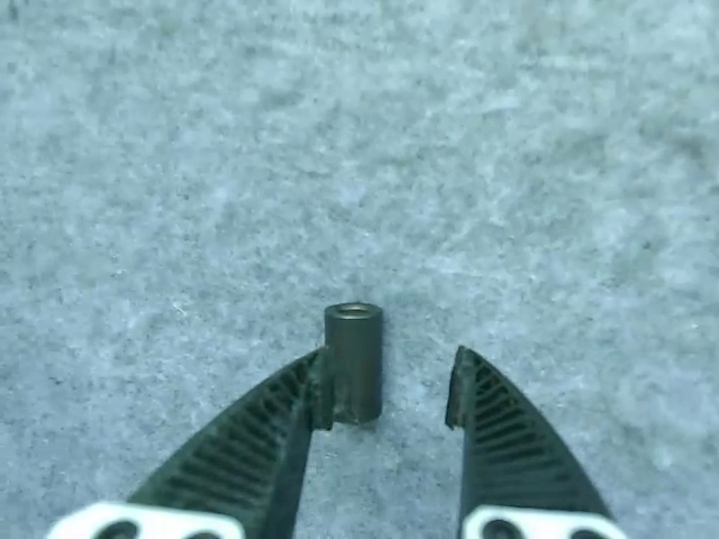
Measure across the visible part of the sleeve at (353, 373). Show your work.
True size ~ 3.6 cm
Endpoints: (353, 302), (353, 423)
Size in pixels = 423 - 302 = 121 px
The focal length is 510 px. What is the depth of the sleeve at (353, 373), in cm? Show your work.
Depth = focal length * true size / size in pixels = 510 * 3.6 / 121 = 15.2 cm
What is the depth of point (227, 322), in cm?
17.5
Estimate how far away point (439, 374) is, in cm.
15.8
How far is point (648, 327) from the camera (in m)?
0.139
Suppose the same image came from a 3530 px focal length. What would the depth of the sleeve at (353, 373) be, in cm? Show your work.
Depth = focal length * true size / size in pixels = 3530 * 3.6 / 121 = 105.0 cm
